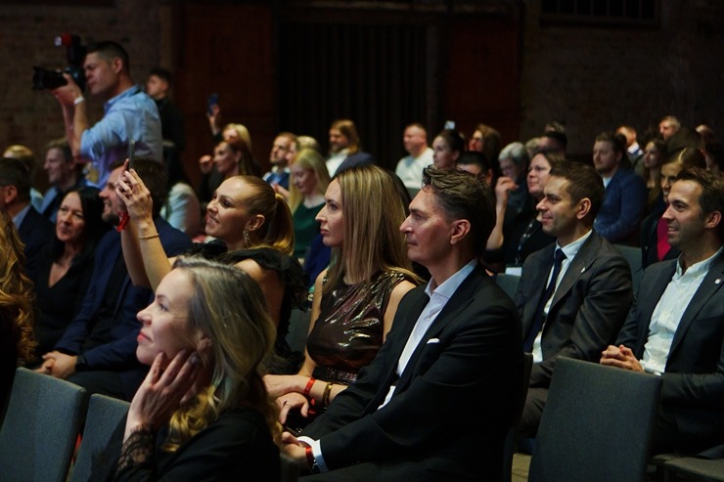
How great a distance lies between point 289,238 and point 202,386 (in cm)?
269

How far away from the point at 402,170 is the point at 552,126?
166 cm

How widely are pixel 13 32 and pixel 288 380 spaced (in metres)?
12.1

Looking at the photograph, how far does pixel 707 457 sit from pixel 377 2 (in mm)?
14607

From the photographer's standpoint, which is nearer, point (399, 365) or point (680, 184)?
point (399, 365)

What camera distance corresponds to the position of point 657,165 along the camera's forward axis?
12886mm

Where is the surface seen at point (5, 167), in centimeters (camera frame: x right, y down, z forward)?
(-189, -39, 911)

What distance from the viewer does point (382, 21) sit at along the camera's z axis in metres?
20.1

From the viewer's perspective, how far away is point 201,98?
18375 mm

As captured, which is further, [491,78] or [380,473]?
[491,78]

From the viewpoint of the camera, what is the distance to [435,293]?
506 cm

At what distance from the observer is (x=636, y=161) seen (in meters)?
15.3

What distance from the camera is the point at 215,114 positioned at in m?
15.4

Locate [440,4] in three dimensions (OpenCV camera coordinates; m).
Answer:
(0.94, -2.82, 20.50)

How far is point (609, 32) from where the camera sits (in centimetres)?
2305

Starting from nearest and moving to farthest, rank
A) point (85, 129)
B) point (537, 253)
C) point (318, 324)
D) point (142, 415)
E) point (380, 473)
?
point (142, 415) < point (380, 473) < point (318, 324) < point (537, 253) < point (85, 129)

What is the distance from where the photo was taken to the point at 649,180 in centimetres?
1371

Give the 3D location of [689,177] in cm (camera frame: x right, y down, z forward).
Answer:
(126, -24, 662)

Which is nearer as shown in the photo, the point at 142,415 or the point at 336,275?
the point at 142,415

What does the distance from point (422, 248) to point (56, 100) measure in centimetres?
1293

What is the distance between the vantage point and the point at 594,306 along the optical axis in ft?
22.2

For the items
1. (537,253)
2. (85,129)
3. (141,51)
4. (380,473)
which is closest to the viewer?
(380,473)

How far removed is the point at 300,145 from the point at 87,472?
9.31 meters
